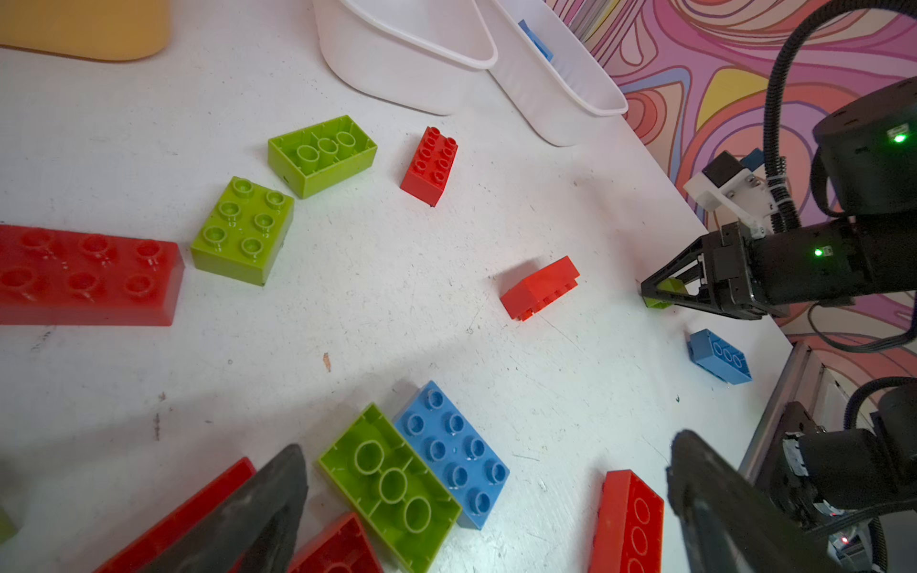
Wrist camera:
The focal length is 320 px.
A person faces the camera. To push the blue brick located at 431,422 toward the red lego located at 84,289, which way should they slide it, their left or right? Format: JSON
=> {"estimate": "right"}
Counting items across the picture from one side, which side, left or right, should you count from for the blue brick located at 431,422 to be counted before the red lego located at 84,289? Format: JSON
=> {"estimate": "right"}
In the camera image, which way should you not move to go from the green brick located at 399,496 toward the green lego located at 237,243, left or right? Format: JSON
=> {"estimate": "right"}
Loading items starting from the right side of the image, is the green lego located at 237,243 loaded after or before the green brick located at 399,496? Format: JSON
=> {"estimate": "after"}
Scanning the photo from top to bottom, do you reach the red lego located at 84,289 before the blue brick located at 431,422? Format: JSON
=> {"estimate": "yes"}
